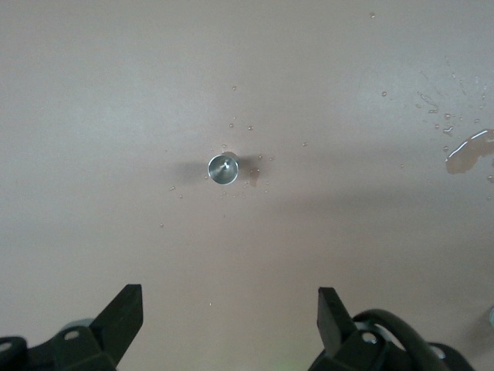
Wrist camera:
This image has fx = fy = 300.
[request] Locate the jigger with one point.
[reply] x=222, y=169
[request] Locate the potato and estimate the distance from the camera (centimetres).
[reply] not in frame
